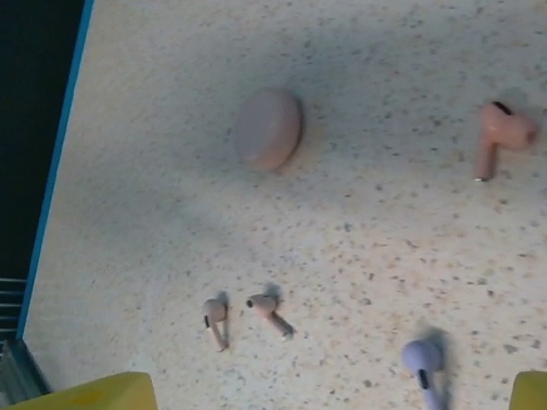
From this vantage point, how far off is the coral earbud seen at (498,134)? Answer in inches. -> 7 in
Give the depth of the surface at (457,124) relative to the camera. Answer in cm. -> 20 cm
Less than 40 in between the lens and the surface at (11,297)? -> Yes
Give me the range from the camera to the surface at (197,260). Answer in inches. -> 14 in
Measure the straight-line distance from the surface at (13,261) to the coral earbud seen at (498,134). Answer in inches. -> 28 in
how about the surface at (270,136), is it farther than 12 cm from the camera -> Yes
